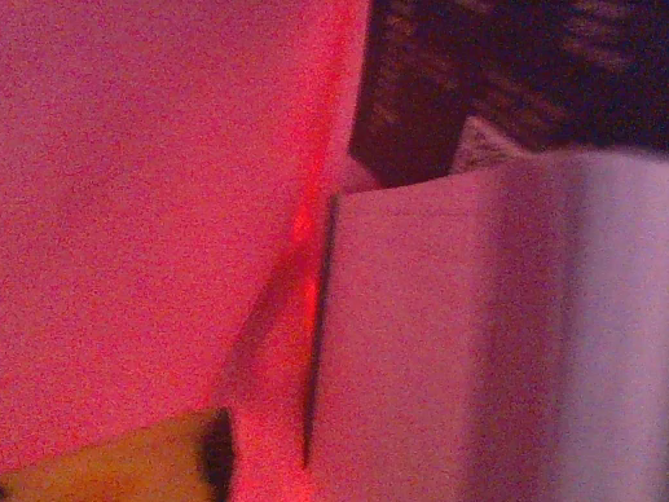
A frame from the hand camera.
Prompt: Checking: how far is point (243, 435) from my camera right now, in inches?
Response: 7.0 in.

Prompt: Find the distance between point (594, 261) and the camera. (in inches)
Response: 1.8 in.

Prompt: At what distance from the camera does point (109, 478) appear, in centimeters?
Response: 7.0 cm.

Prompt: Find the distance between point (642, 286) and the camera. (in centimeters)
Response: 4.4 cm.

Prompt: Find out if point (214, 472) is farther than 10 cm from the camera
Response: No.

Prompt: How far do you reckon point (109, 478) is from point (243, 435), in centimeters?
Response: 11.2 cm.

